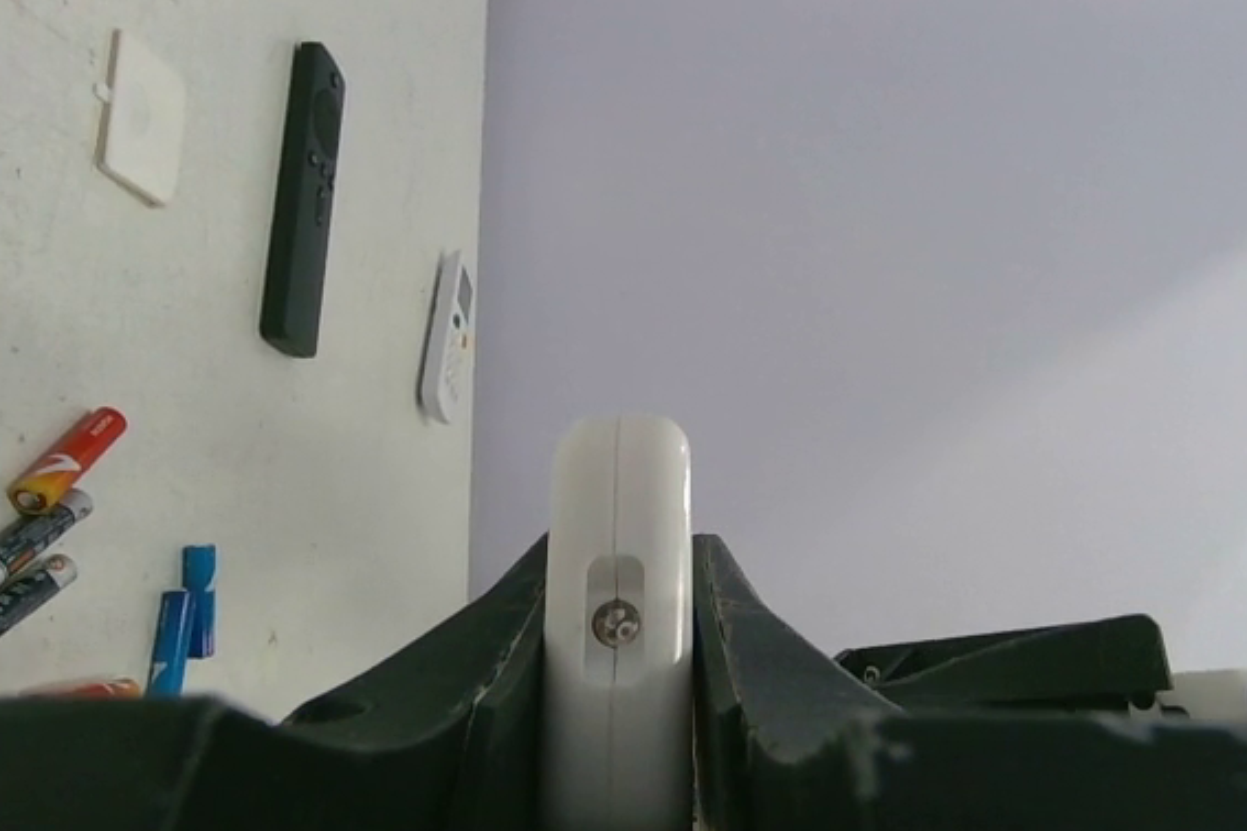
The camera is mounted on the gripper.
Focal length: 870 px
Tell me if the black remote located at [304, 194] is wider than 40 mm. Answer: no
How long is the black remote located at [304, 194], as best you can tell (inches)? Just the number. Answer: 6.1
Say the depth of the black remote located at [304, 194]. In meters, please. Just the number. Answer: 0.399
